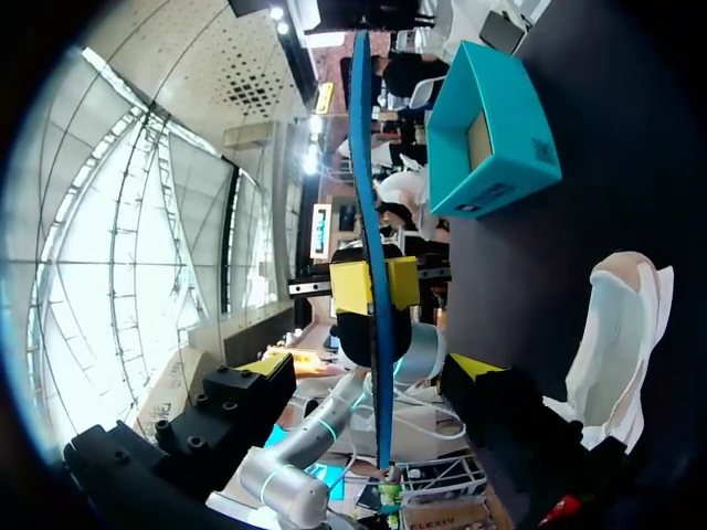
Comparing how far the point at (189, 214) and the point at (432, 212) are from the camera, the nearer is the point at (432, 212).
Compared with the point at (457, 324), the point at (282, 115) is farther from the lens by 4.08 metres.
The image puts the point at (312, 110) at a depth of 5.05 metres.
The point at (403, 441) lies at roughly 0.79 metres from the camera.
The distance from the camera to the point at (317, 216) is 7.12 metres.
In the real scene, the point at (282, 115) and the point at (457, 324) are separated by 6.47 metres, point to point.
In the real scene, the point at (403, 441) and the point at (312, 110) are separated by 6.83 metres, point to point.
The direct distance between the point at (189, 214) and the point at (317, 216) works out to 4.03 metres.
